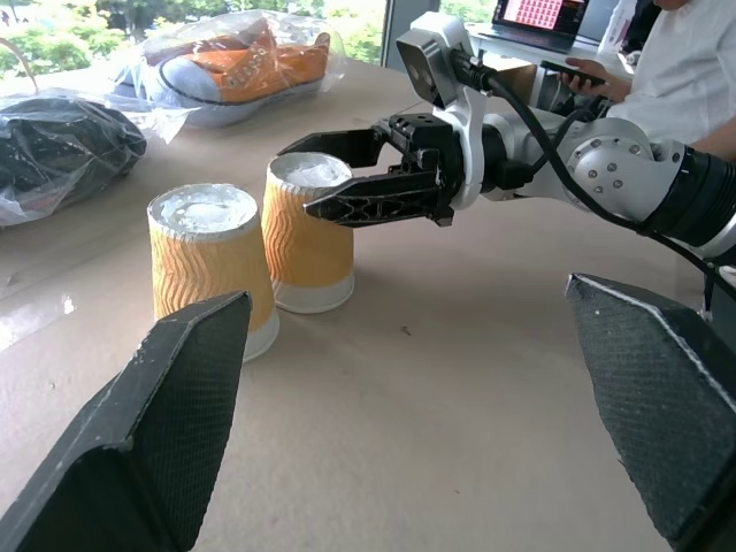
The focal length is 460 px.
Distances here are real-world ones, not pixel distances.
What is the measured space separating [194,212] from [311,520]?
15.7cm

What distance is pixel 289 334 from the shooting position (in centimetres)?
27.9

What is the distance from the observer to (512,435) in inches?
9.43

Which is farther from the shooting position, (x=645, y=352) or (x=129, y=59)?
(x=129, y=59)

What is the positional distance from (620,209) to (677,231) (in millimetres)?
39

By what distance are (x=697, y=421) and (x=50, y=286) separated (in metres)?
0.335

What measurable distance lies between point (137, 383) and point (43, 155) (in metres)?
0.340

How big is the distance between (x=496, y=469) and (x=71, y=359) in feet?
0.754

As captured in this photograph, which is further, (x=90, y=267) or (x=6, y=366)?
(x=90, y=267)

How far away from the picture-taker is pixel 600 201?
0.291 metres

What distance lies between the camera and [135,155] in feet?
1.286

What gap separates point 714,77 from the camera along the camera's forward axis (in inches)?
36.45

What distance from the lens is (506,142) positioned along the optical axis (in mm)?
280

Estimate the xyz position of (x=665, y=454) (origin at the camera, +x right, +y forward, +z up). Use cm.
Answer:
(4.6, 7.0, -2.7)

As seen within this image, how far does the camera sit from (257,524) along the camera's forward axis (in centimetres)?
18.8

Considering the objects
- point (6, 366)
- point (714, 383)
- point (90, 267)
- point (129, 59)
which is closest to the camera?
point (714, 383)

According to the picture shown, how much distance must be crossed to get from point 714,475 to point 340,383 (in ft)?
0.674

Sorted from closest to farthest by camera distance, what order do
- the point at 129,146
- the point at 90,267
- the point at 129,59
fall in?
1. the point at 90,267
2. the point at 129,146
3. the point at 129,59

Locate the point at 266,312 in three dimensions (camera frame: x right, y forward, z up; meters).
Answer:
(-0.059, 0.263, -0.020)

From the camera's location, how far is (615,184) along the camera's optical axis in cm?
28.2

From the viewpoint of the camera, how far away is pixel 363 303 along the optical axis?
0.311 meters

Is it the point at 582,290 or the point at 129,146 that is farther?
the point at 129,146

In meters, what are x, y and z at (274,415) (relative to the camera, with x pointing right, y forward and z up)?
(-0.048, 0.231, -0.070)
